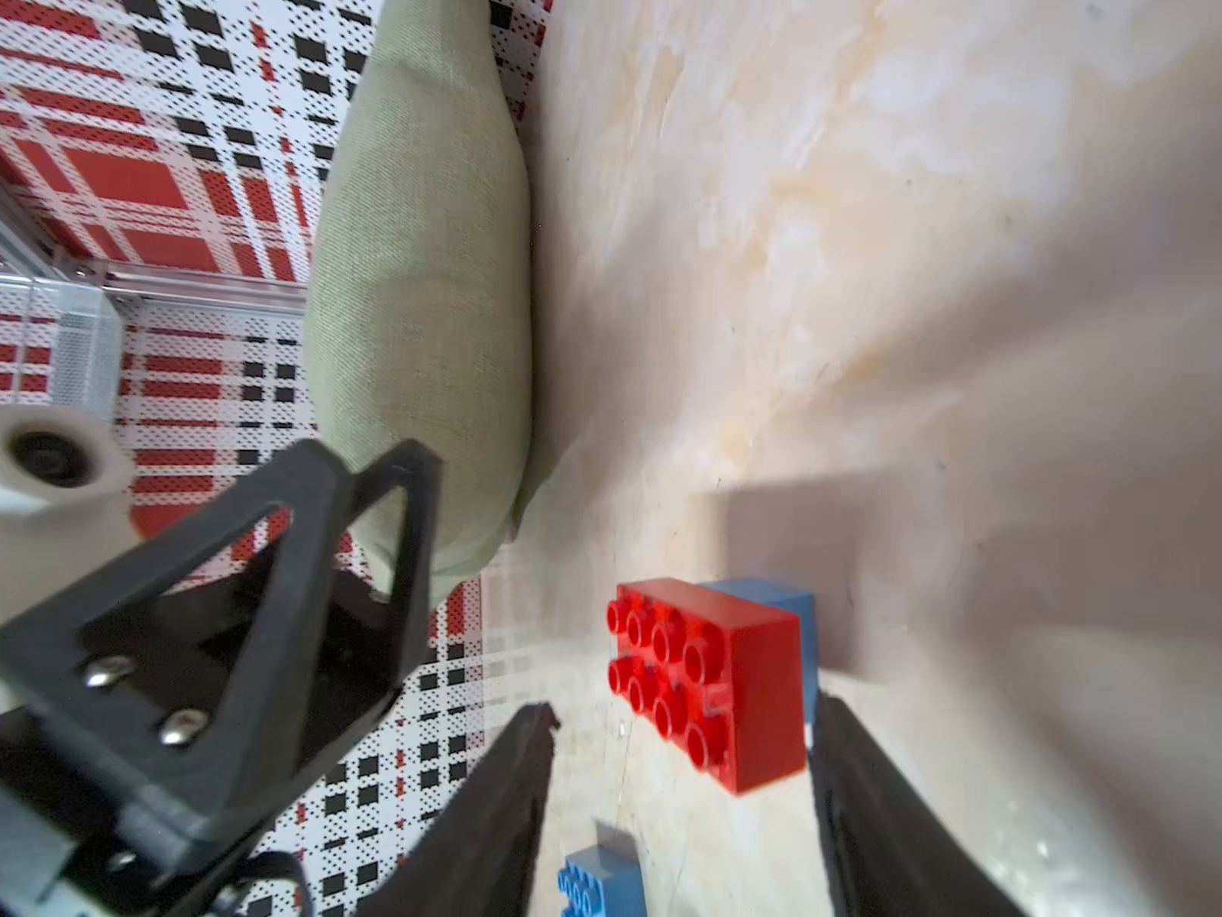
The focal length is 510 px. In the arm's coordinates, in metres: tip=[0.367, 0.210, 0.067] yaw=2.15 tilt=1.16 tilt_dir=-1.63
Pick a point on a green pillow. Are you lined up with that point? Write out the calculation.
Green pillow: at (419, 278)
Spot straight below the gripper: (888, 696)
Gap right in the image ≈ -0.243 m
Gap up in the image ≈ 0.168 m
Image right, in the arm's axes = (cos(yaw), sin(yaw)) = (cos(2.15), sin(2.15)) = (-0.547, 0.837)
Image up, in the arm's axes = (-sin(yaw), cos(yaw)) = (-0.837, -0.547)
Move = gap right * image right + gap up * image up = -0.243 * (-0.547, 0.837) + 0.168 * (-0.837, -0.547) = (-0.008, -0.295) m
Target = tip + move = (0.367, 0.210) + (-0.008, -0.295) = (0.359, -0.085) m
Length of the move = sqrt((-0.008)^2 + (-0.295)^2) = 0.295 m
Lined up (within 0.02 m)? 0.295 >= 0.02, so no
